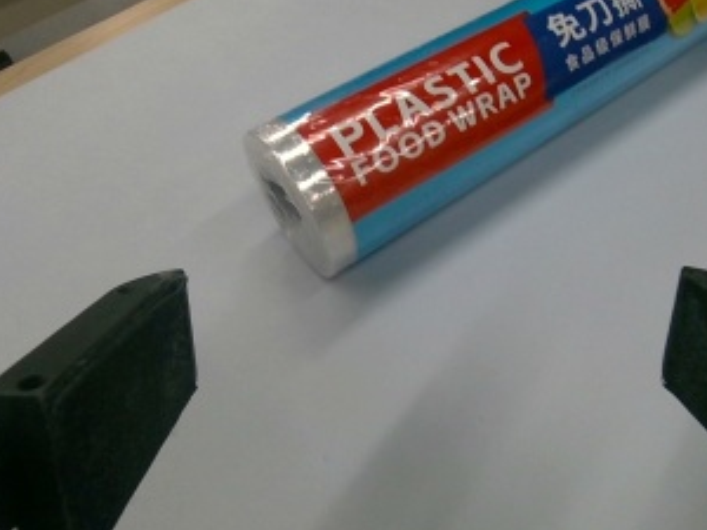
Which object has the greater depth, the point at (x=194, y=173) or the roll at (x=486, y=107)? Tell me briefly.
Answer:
the point at (x=194, y=173)
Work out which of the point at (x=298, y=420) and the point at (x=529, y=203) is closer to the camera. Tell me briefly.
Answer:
Looks like the point at (x=298, y=420).
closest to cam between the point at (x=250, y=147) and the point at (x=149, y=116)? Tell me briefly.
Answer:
The closer one is the point at (x=250, y=147).
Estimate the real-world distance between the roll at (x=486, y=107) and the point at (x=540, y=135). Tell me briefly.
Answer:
It's about 3.5 centimeters.
